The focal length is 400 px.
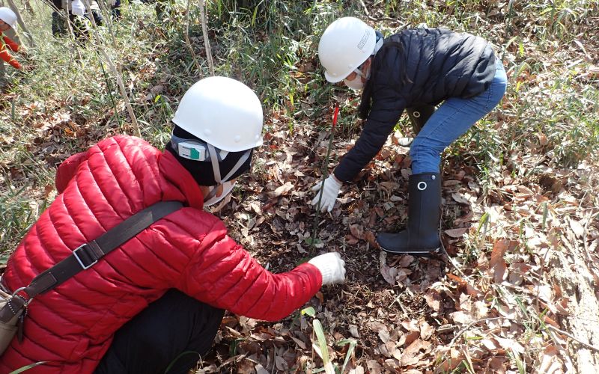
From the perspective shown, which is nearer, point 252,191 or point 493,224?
point 493,224

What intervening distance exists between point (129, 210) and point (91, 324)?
1.59ft

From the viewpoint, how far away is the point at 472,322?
221cm

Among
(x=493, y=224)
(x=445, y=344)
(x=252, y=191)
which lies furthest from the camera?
(x=252, y=191)

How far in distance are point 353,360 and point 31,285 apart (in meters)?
1.64

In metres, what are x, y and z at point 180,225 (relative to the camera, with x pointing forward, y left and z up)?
(1.66, 0.50, -0.16)

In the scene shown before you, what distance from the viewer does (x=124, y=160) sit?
176cm

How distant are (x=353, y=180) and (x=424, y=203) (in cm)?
68

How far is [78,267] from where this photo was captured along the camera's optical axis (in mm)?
1550

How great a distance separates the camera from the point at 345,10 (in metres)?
4.10

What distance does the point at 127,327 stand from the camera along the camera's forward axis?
1.83 m

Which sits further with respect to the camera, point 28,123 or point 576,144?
point 28,123

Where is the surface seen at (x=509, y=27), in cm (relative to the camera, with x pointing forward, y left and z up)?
(400, -212, 162)

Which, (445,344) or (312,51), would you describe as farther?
(312,51)

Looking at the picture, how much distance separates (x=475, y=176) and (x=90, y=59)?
14.0 ft

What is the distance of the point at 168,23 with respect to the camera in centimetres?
475

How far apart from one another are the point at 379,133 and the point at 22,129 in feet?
12.1

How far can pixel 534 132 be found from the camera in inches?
124

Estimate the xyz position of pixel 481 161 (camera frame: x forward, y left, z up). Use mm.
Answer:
(3072, -1409, 200)

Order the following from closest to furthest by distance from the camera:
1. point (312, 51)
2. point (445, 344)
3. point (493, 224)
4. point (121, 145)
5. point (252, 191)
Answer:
1. point (121, 145)
2. point (445, 344)
3. point (493, 224)
4. point (252, 191)
5. point (312, 51)

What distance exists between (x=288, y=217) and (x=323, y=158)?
629 mm

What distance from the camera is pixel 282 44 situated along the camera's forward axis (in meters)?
4.06

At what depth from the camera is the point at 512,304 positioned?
2.33 m
